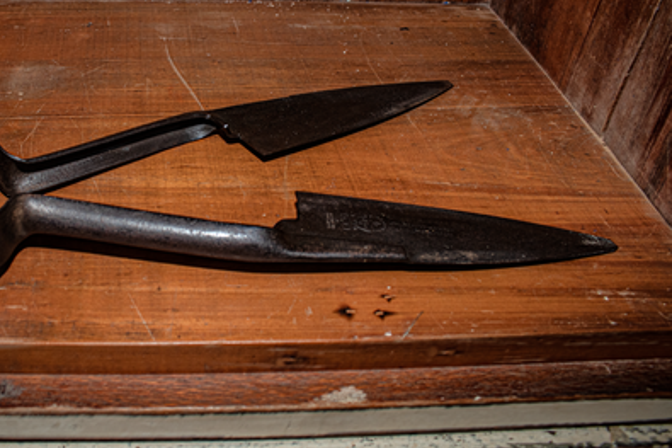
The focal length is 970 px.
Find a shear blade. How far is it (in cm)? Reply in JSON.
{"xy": [429, 234], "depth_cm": 43.3}
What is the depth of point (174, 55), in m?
0.585
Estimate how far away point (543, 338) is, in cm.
41.5
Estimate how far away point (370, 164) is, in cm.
49.6
